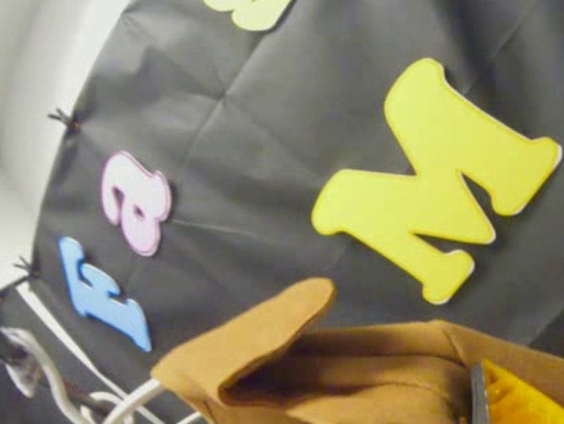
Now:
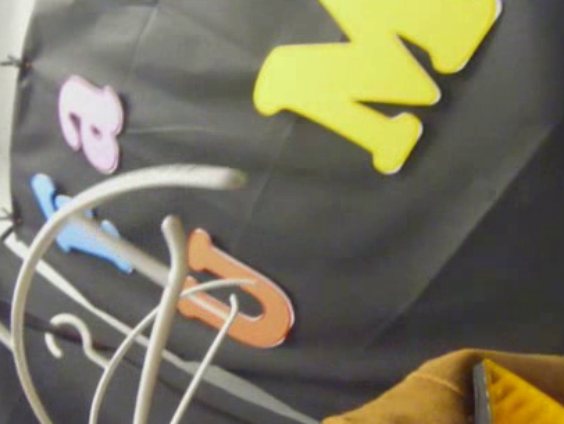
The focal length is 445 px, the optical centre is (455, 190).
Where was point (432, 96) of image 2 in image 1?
[488, 236]
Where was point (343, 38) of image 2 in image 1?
[409, 170]
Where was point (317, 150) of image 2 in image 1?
[368, 273]
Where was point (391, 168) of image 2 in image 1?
[439, 300]
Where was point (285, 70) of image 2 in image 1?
[347, 194]
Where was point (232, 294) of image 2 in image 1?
hidden
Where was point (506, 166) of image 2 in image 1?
[551, 303]
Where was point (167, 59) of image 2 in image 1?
[226, 158]
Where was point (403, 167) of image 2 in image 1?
[451, 299]
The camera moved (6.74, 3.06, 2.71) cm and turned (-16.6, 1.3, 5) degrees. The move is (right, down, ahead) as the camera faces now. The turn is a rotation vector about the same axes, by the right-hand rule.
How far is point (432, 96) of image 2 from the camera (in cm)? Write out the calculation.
Match in image 1: (488, 236)
Lens distortion: too large to triangulate
Estimated depth ≈ 64.3 cm
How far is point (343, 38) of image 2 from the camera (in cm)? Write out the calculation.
Match in image 1: (409, 170)
Lens distortion: too large to triangulate
Estimated depth ≈ 61.1 cm
